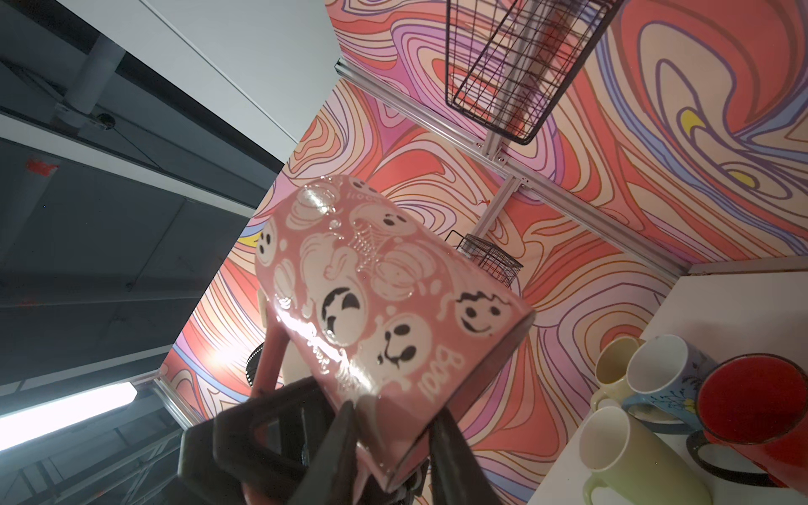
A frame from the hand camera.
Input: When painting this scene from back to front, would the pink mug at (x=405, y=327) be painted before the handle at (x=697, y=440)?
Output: no
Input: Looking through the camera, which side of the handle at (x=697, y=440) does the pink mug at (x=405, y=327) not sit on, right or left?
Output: right
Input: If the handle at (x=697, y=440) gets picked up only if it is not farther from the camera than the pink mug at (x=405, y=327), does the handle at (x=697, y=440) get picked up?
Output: no
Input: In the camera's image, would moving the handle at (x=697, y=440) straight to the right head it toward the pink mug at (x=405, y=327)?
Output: no
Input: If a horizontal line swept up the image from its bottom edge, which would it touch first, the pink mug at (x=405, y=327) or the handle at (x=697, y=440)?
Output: the handle
